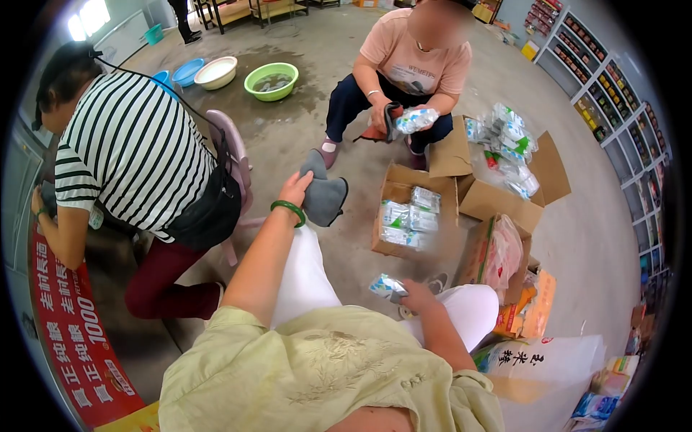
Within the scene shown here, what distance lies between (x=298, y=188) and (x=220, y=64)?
145.3cm

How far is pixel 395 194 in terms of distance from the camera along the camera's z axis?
3.401 feet

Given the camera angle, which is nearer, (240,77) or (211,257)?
(211,257)

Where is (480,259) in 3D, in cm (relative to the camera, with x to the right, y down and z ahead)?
(57.1, 17.5, 75.7)

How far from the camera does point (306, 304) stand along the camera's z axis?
1.501 ft

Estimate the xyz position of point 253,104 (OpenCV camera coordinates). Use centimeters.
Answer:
(-54.3, -71.3, 120.4)

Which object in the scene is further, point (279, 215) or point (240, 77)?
point (240, 77)

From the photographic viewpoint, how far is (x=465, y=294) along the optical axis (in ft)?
1.56

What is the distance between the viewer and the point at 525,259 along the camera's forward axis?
2.485 feet

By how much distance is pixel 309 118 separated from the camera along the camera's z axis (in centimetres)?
115.2

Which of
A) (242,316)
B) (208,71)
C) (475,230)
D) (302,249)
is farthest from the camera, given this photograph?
(208,71)

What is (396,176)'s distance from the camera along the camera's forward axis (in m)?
1.00

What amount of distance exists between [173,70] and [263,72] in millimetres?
1135

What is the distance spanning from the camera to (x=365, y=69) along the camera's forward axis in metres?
0.65

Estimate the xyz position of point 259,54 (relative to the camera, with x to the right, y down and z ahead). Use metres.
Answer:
(-0.665, -1.359, 1.402)

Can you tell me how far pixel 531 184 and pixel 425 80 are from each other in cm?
76.0

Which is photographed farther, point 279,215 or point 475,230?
point 475,230

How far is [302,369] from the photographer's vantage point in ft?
0.68

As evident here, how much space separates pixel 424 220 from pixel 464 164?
0.32m

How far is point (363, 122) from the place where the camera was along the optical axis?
125.0 centimetres

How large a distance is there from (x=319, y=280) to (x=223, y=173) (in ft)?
1.25

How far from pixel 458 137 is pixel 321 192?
0.82 m

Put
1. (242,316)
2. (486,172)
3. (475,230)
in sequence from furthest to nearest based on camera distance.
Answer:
(475,230) > (486,172) > (242,316)
